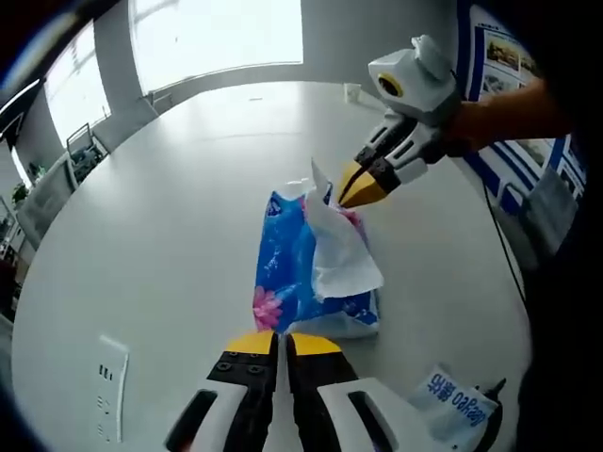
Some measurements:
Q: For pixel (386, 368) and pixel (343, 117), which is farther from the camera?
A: pixel (343, 117)
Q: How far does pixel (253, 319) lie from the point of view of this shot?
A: 16.7 cm
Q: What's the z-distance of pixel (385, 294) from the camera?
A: 17.1 cm
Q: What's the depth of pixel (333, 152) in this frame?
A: 33.1 cm
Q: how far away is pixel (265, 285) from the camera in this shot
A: 13.4 cm
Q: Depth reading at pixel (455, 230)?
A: 20.9 cm
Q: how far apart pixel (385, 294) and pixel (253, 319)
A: 12.6 cm
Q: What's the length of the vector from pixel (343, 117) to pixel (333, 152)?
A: 22.3 cm
